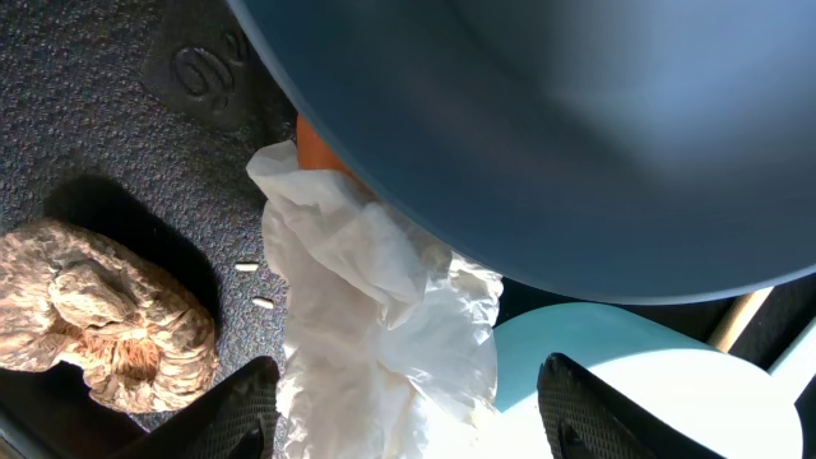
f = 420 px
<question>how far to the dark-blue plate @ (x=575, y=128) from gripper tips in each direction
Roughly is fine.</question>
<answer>That's 5 cm right, 5 cm up and 5 cm forward.</answer>
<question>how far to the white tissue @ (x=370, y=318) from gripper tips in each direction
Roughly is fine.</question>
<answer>That's 1 cm left, 2 cm up and 1 cm back.</answer>
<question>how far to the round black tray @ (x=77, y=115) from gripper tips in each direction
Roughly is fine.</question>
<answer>That's 9 cm left, 5 cm up and 4 cm forward.</answer>
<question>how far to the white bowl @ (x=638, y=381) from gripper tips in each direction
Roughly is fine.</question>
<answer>That's 6 cm right, 1 cm down and 1 cm forward.</answer>
